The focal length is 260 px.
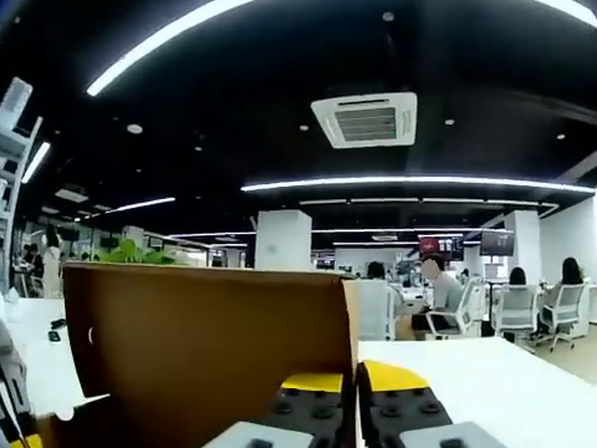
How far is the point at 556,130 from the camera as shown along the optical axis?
72.03 inches

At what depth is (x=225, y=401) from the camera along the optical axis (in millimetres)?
127

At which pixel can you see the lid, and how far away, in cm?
(207, 364), 13.4 cm

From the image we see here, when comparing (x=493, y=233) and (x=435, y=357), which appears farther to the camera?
(x=493, y=233)

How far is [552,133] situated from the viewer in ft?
6.283

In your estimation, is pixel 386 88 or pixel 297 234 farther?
pixel 297 234

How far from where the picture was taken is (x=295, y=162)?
139.78 inches

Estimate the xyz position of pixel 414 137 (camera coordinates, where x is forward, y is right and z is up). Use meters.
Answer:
(2.732, 1.314, 1.040)

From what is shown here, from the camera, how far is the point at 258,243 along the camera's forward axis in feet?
16.758

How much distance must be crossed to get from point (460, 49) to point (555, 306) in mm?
2883

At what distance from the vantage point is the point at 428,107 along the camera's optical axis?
2247 millimetres

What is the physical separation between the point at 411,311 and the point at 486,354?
2099 millimetres

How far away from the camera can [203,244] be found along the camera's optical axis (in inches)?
210.57

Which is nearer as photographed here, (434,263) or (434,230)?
(434,263)

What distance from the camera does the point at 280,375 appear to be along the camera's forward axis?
0.112 meters

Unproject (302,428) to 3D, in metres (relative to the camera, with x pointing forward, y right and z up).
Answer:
(0.058, -0.002, -0.057)

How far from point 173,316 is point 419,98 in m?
2.696

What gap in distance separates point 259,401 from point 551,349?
3573 millimetres
